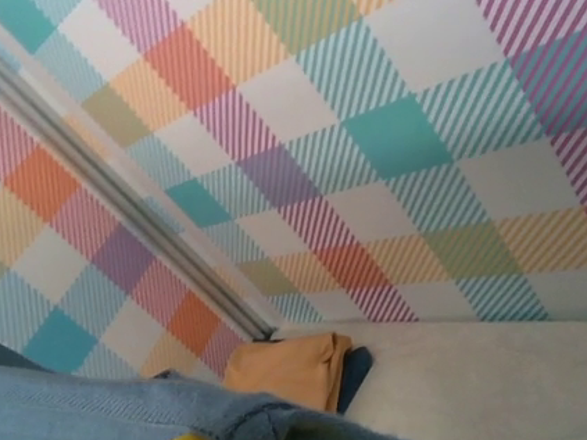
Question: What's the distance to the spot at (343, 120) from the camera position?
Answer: About 591 mm

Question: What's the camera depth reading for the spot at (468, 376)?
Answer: About 686 mm

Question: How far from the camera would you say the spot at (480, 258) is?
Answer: About 664 mm

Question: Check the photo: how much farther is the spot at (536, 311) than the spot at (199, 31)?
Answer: About 112 mm

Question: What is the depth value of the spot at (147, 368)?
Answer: About 860 mm

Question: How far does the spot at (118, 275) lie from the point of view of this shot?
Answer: About 851 mm

